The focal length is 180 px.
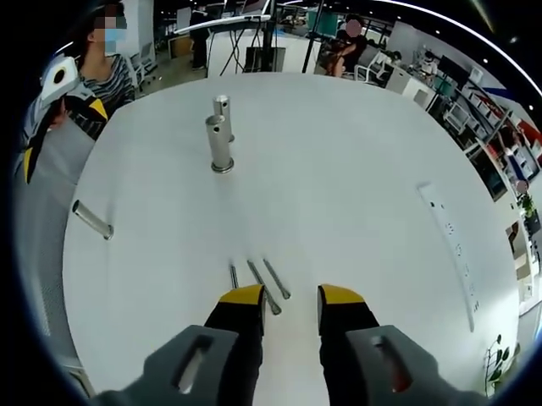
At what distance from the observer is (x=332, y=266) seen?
15.4 cm

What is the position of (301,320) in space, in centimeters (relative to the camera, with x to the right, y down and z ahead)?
(1.6, 9.3, 12.7)

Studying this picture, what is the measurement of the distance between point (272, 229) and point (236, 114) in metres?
0.203

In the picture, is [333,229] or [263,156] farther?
[263,156]

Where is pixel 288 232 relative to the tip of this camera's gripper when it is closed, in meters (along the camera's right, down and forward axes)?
(0.002, -0.038, 0.041)

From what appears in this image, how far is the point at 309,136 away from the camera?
0.246 m

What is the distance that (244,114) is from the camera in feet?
0.847

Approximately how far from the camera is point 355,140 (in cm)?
26.1

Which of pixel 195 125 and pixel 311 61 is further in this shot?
pixel 311 61

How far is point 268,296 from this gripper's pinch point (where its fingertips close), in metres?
0.020

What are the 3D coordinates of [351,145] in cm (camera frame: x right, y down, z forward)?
(10.8, -9.6, 25.3)

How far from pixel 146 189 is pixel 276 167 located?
16.0 cm

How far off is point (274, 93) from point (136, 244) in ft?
1.145

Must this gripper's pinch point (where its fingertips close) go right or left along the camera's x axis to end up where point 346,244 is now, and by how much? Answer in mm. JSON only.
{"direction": "right", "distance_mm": 60}

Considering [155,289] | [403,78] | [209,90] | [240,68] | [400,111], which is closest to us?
[155,289]

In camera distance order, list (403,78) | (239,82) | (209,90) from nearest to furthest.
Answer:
(209,90) → (239,82) → (403,78)

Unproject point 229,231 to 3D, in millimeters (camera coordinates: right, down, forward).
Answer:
(-48, 22, 159)

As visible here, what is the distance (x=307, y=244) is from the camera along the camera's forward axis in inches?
6.41

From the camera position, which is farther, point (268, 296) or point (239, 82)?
point (239, 82)

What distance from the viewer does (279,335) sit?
4.65 inches

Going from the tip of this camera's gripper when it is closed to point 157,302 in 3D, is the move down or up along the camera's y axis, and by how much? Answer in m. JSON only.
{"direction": "down", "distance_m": 0.022}

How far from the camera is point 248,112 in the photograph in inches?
10.29

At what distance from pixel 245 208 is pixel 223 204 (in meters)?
0.022

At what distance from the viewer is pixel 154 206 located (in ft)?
0.520

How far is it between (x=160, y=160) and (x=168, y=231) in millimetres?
108

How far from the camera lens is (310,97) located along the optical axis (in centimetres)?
32.4

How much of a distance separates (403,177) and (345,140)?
112 mm
